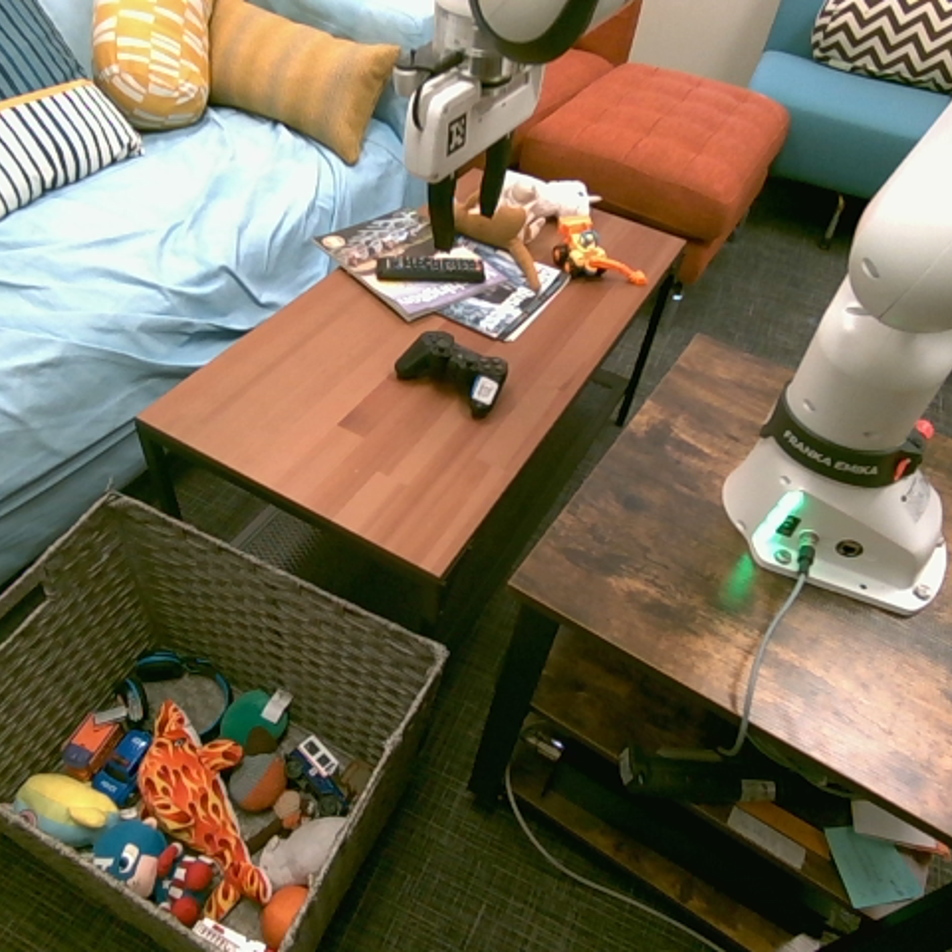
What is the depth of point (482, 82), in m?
0.698
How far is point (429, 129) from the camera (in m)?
0.674
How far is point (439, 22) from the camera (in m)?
0.669
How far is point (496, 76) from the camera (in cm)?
68.4
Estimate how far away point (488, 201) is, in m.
0.854
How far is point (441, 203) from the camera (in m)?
0.767
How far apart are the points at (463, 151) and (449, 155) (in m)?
0.024
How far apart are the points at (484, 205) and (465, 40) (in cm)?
21.2
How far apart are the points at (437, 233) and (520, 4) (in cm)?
28.6
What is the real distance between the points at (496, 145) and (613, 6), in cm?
23.1
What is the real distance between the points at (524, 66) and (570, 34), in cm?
4.7
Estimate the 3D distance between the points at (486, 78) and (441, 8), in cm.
6.6
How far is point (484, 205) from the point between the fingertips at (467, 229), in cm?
4.1
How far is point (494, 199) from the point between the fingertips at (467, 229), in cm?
4.6
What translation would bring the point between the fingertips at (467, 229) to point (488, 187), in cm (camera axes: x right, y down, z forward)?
2.4, -4.5, -0.1
